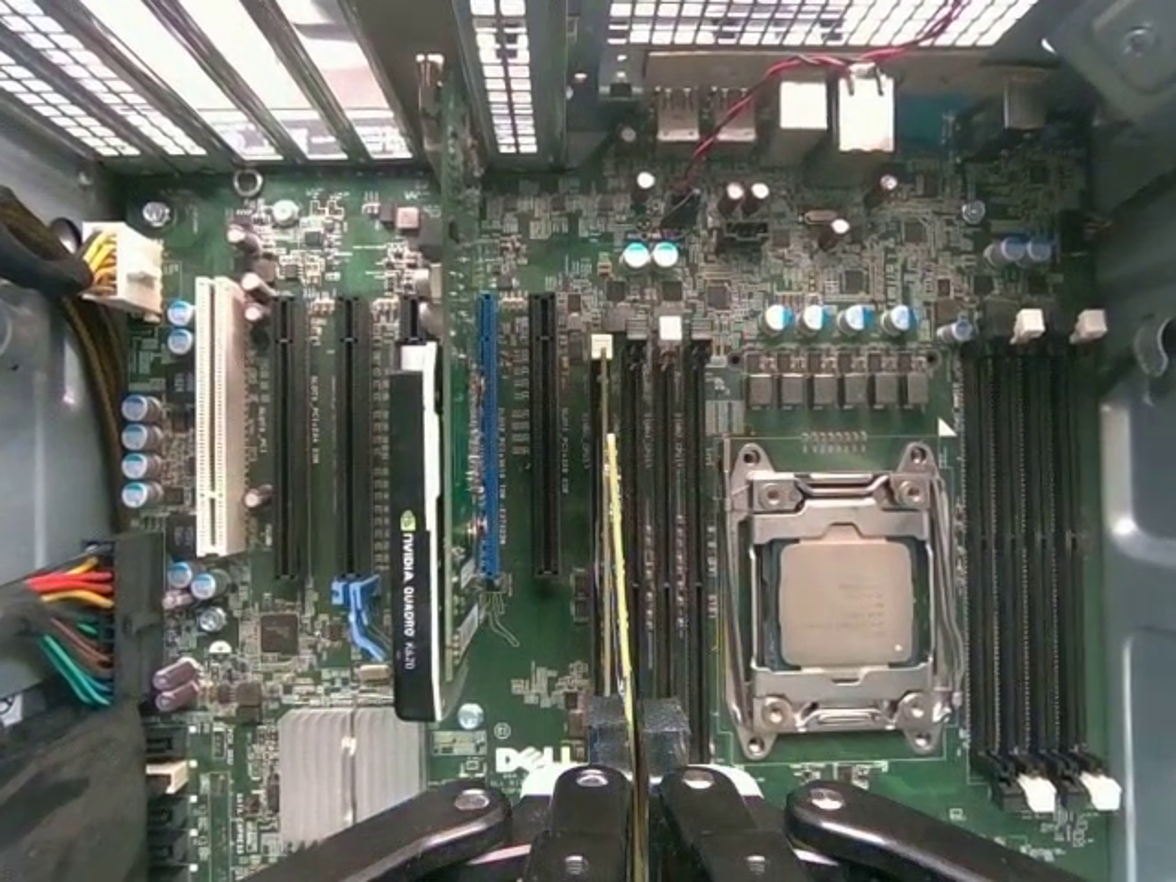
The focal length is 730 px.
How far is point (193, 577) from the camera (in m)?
0.227
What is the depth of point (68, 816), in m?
0.178
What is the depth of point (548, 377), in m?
0.233
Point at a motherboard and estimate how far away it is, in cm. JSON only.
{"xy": [401, 377], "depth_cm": 16.8}
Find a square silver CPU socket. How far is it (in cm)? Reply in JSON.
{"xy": [848, 587], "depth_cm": 23.4}
